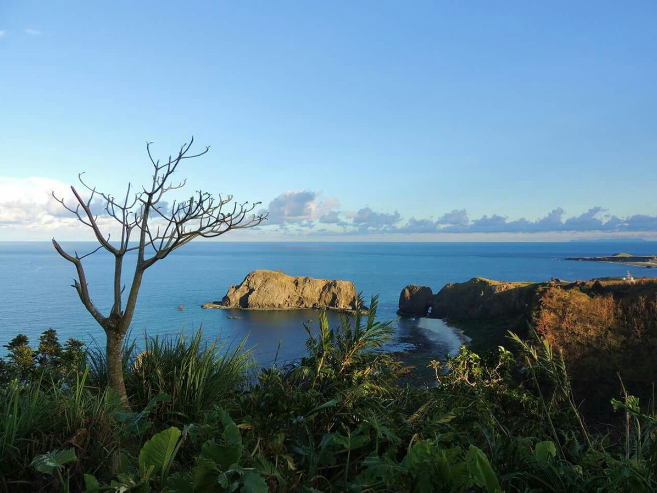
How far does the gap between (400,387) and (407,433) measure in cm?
103

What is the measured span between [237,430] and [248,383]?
237cm

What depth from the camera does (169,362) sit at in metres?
4.40

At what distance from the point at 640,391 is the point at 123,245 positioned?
22.7 m

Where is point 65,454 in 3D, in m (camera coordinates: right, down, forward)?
(-1.19, 0.94, 2.00)

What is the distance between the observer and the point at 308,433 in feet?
8.23

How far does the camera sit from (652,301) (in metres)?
26.8

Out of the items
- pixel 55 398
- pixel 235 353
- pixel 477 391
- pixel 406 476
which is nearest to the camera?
pixel 406 476

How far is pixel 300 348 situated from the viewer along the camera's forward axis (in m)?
60.4

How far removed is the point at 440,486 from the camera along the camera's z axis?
6.04 ft

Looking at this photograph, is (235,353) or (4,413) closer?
(4,413)

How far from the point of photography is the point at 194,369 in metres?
4.06

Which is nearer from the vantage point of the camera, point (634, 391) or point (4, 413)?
point (4, 413)

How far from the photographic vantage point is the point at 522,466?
2.20 metres

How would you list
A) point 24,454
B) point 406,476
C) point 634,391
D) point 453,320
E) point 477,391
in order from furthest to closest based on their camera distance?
point 453,320
point 634,391
point 477,391
point 24,454
point 406,476

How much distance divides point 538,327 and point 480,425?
25.1m

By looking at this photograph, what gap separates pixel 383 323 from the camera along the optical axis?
3500mm

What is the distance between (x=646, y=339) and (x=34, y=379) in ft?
87.8

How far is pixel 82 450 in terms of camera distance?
8.09 feet

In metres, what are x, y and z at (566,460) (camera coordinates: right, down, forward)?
(1.17, 1.06, 2.18)

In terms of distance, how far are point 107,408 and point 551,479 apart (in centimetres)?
269

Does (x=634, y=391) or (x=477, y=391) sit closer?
(x=477, y=391)

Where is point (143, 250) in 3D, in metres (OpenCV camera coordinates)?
(-1.73, 0.04, 4.11)
